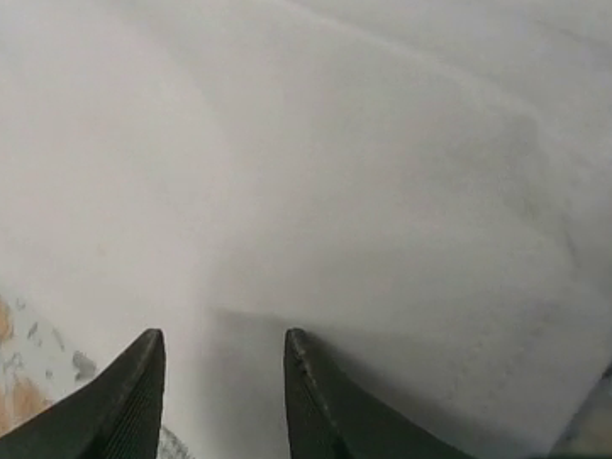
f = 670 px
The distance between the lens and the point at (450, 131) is 12.1 centimeters.
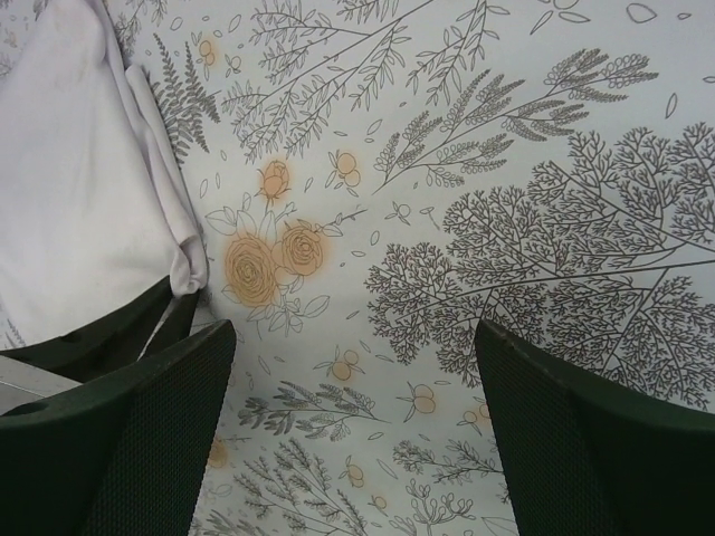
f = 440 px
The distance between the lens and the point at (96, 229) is 28.2 centimeters.
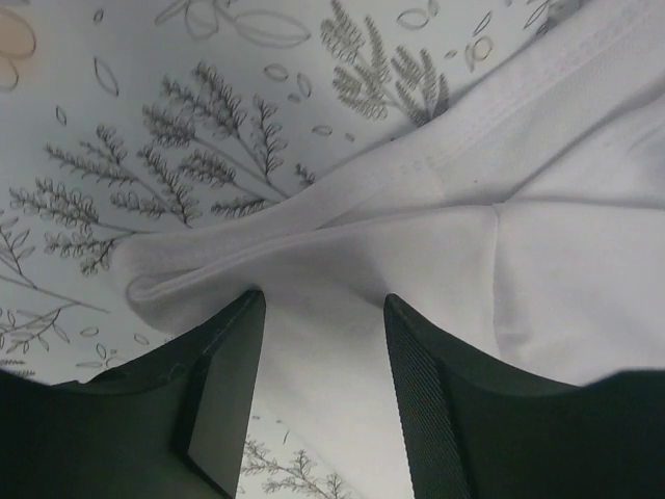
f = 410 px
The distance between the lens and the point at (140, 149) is 12.2 centimeters.
